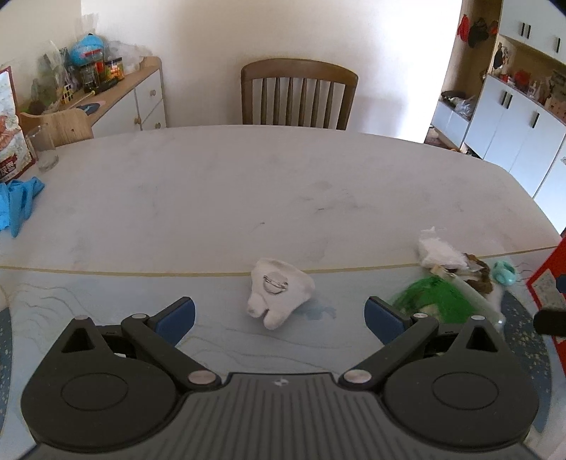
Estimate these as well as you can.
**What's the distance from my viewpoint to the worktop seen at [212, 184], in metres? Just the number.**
0.318

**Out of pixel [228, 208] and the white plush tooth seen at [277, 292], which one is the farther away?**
pixel [228, 208]

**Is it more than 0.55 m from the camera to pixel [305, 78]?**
Yep.

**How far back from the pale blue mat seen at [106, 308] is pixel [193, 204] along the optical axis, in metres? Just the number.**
0.098

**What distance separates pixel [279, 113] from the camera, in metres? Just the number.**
0.994

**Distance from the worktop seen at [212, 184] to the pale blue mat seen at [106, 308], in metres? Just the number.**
0.192

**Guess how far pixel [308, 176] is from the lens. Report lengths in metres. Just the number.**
0.344

